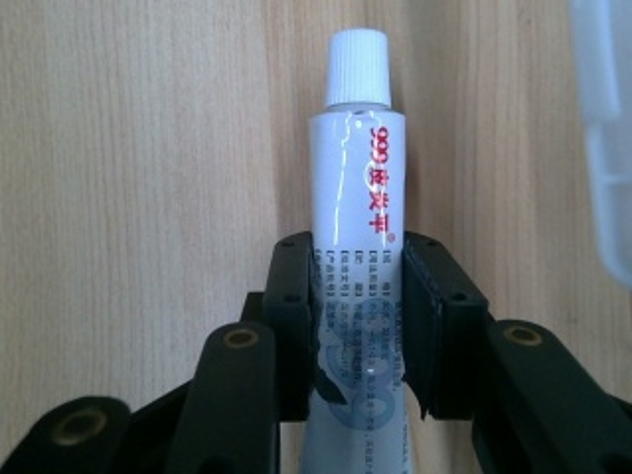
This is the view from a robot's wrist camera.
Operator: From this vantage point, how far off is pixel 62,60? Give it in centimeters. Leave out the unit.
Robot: 11.9
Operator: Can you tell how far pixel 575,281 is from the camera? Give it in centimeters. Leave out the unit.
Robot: 11.3
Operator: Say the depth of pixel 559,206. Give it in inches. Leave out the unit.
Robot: 4.5
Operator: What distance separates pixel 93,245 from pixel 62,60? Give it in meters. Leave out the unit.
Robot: 0.052
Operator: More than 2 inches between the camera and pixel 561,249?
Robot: yep
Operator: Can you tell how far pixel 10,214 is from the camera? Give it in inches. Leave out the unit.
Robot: 4.7
